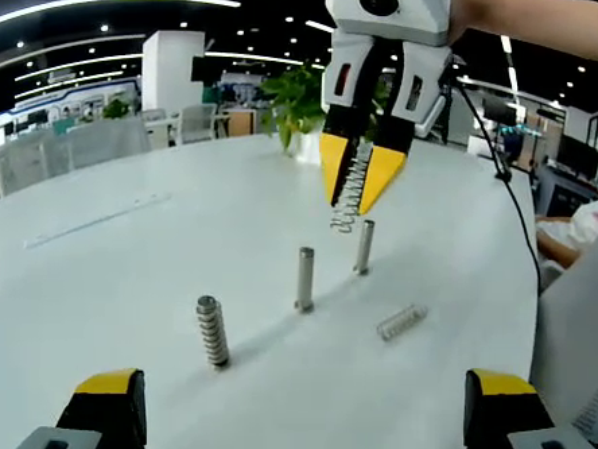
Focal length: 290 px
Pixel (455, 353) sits 19.1 centimetres from the camera.
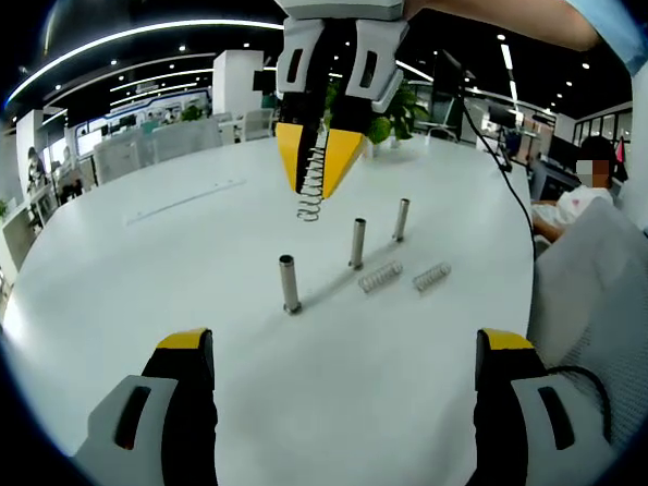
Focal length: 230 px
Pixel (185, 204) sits 40.5 centimetres from the camera.
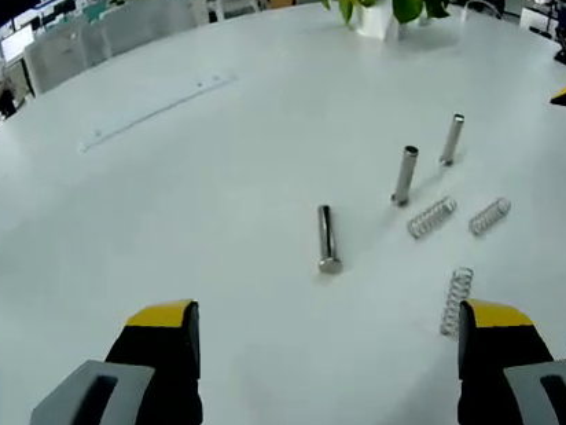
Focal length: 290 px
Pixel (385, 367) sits 15.8 centimetres from the camera.
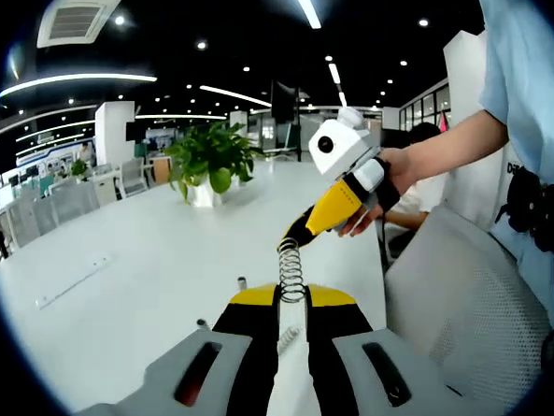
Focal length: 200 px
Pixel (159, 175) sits 393.1 centimetres from the camera.
